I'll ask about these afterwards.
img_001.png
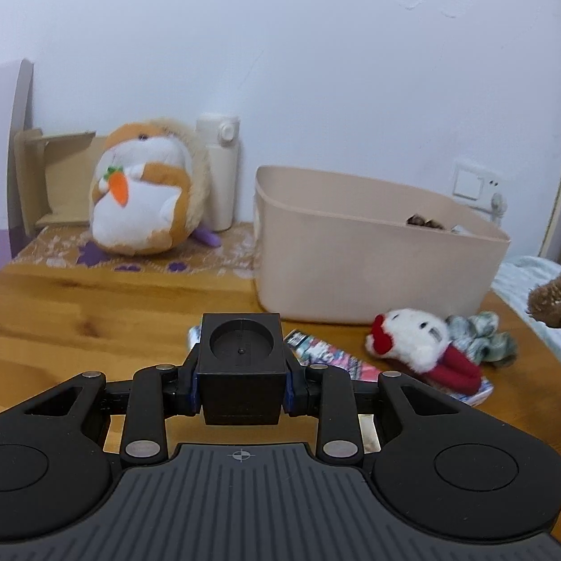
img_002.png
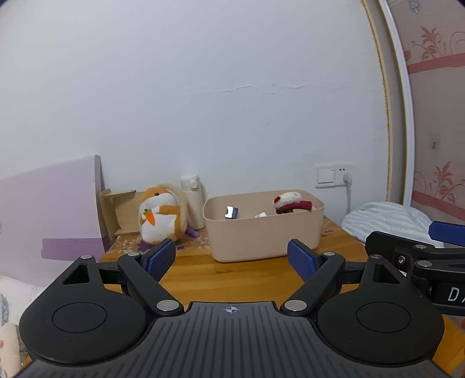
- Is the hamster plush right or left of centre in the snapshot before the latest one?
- right
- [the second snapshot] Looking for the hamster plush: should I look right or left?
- left
